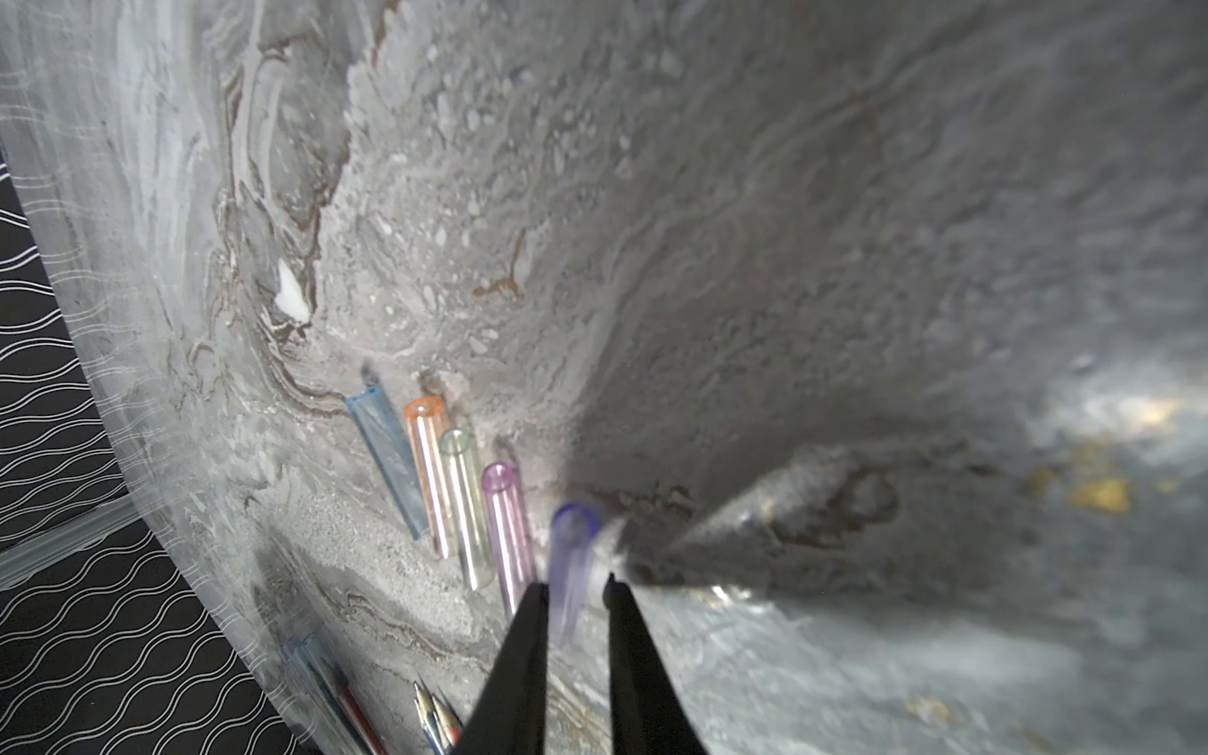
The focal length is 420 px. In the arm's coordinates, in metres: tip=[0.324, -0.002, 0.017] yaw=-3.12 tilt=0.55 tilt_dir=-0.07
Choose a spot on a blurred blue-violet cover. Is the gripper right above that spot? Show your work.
Blurred blue-violet cover: at (570, 561)
Spot straight below the gripper: (610, 574)
Gap right in the picture ~ -0.010 m
Gap up in the picture ~ 0.000 m
Picture right, in the arm's axes = (cos(yaw), sin(yaw)) = (cos(-3.12), sin(-3.12)) = (-1.000, -0.022)
Picture up, in the arm's axes = (-sin(yaw), cos(yaw)) = (0.022, -1.000)
Move = gap right * picture right + gap up * picture up = -0.010 * (-1.000, -0.022) + 0.000 * (0.022, -1.000) = (0.010, 0.000) m
New position = tip + move = (0.324, -0.002) + (0.010, 0.000) = (0.334, -0.002) m
Distance to move = sqrt(0.010**2 + 0.000**2) = 0.010 m
Lined up (within 0.02 m)? 0.010 < 0.02, so yes
